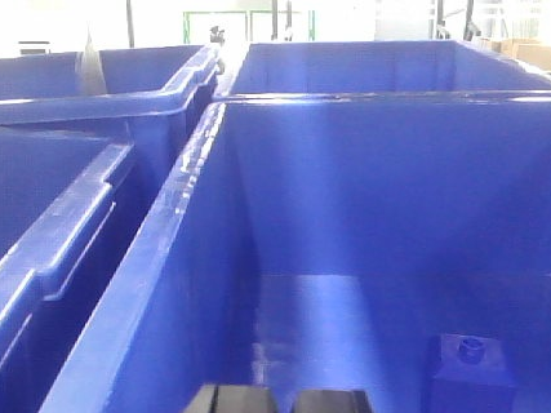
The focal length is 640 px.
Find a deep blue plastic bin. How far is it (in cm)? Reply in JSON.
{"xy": [360, 65], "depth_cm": 96.9}
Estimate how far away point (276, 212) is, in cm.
58.6
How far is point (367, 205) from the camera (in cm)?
58.4
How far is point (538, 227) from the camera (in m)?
0.588
